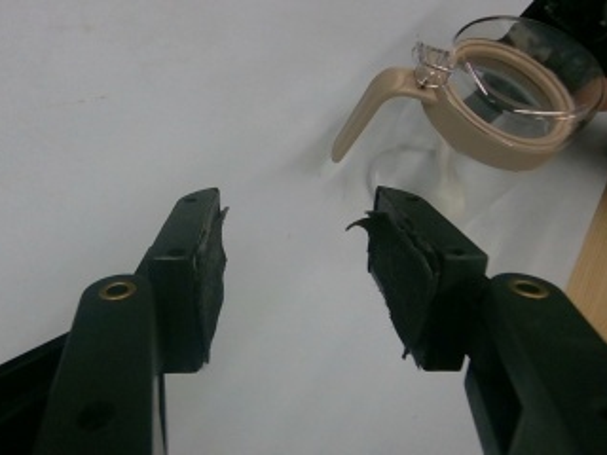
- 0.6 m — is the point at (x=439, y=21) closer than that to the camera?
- yes
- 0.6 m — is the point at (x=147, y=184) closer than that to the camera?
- yes
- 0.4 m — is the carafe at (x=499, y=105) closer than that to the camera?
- yes
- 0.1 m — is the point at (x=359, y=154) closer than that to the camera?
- no
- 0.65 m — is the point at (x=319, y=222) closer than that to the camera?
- yes
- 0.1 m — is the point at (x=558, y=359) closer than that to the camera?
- yes
